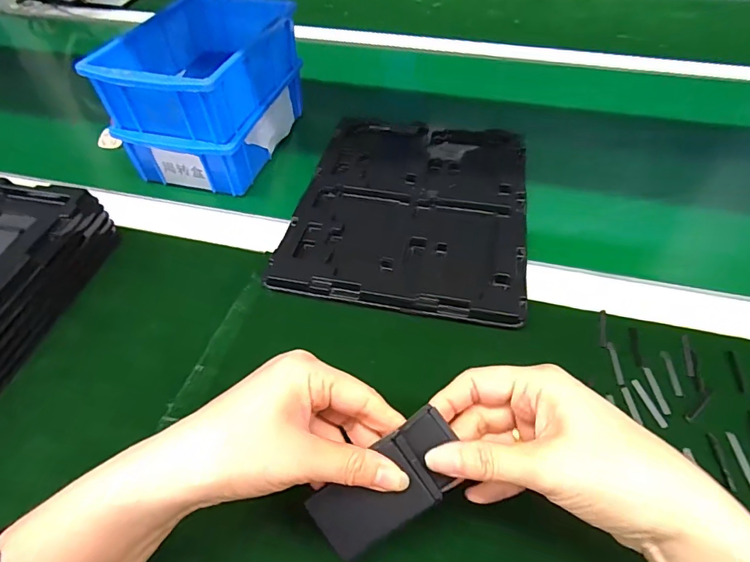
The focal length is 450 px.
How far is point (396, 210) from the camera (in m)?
0.44
